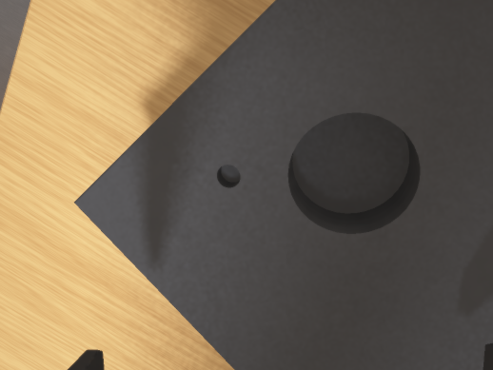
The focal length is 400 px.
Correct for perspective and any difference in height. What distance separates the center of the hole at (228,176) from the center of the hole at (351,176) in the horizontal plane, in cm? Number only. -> 3
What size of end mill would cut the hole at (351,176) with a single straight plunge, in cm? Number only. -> 3
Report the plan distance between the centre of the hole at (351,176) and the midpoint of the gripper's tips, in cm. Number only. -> 4
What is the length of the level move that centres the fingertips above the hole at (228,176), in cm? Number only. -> 4
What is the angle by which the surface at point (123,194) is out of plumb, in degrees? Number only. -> 90
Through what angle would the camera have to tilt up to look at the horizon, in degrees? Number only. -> 68
